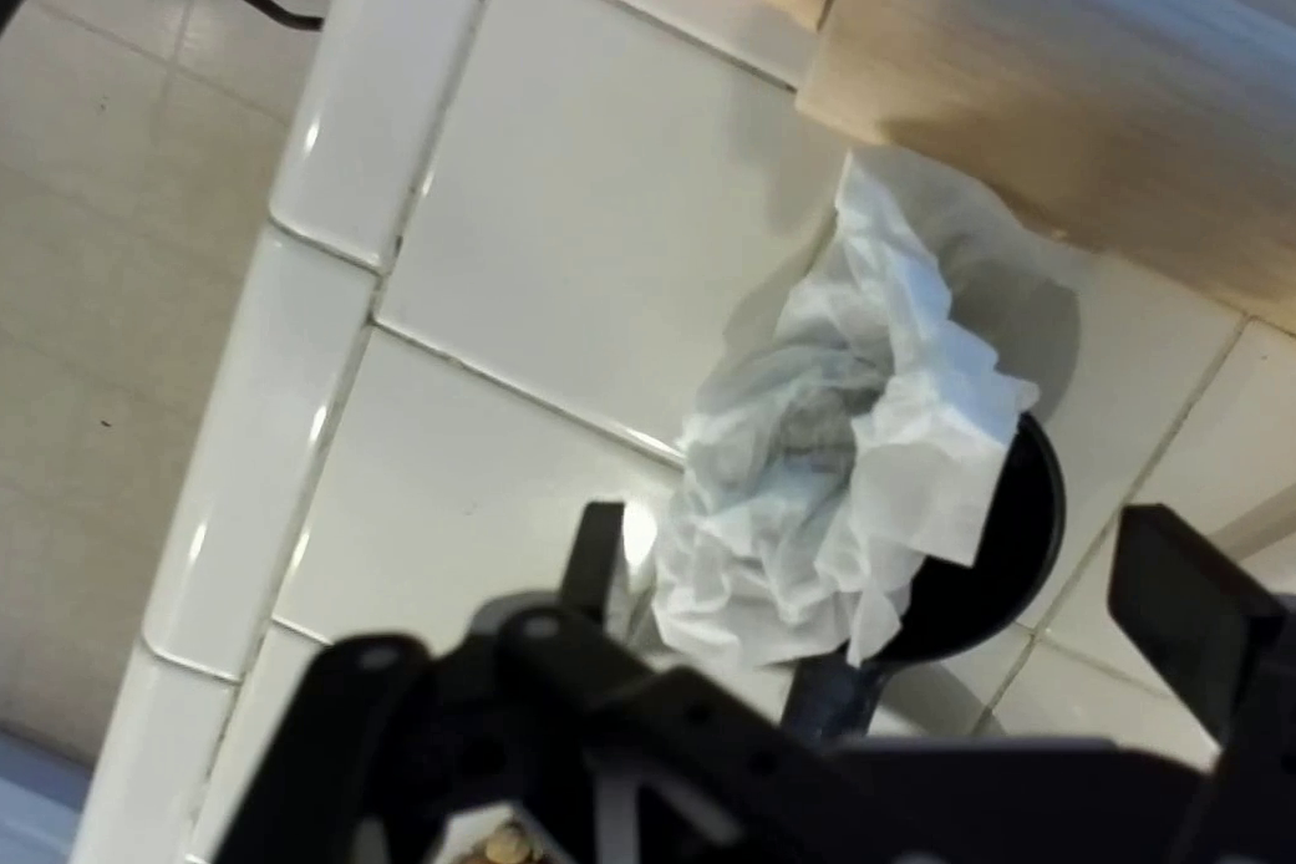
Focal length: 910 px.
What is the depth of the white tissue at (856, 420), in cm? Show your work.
Real size ≈ 11.9 cm
Opposite edges: (762, 664), (953, 172)
Size in the image = sqrt((953 - 762)^2 + (664 - 172)^2) = 528 px
Distance = focal length * real size / size in the image = 910 * 11.9 / 528 = 20.5 cm
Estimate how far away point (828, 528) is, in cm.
19.6
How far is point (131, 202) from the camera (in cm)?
123.5
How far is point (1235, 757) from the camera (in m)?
0.085
